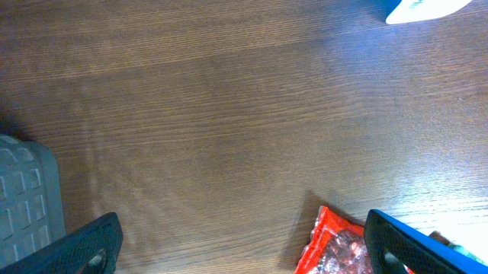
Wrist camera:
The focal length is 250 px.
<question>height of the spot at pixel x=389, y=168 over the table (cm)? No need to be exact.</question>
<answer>0</answer>
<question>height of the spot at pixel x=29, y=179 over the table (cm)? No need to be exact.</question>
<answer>6</answer>
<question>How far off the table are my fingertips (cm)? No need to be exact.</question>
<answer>23</answer>
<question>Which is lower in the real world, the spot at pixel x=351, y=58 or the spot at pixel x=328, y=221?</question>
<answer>spot at pixel x=351, y=58</answer>
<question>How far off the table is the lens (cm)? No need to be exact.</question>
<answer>33</answer>
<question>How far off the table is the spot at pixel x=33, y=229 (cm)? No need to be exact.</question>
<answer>7</answer>
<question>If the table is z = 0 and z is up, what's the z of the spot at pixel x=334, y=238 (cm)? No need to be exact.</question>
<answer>3</answer>
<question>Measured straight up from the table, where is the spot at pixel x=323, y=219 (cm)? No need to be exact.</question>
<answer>2</answer>
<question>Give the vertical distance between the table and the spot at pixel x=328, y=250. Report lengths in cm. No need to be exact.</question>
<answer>3</answer>
